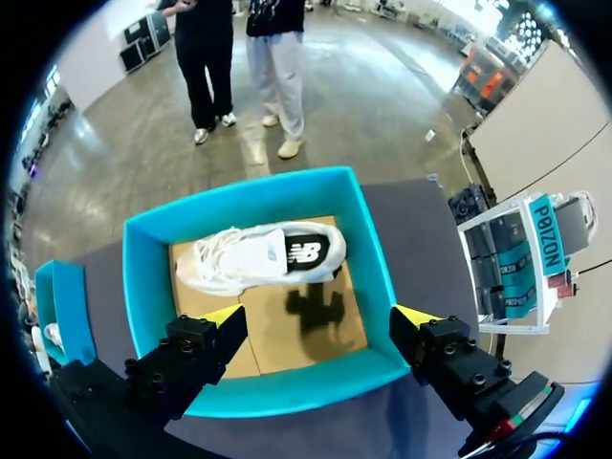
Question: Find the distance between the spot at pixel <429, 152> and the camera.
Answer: Somewhere near 1.574 meters.

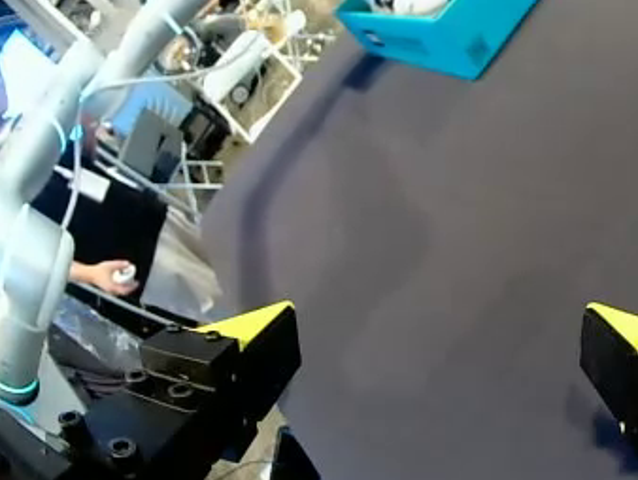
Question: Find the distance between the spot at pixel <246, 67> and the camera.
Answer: Somewhere near 1.919 meters.

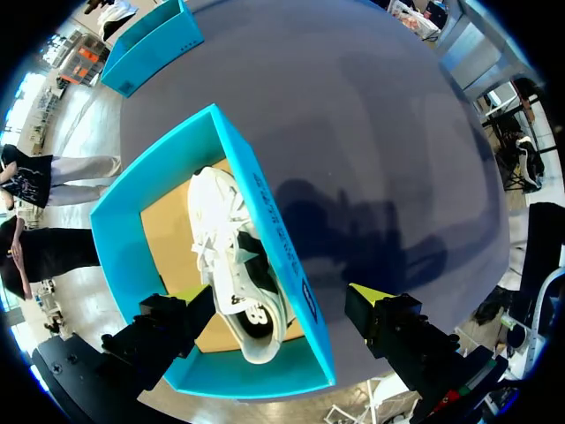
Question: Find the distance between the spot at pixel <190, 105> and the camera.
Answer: Somewhere near 0.321 meters.

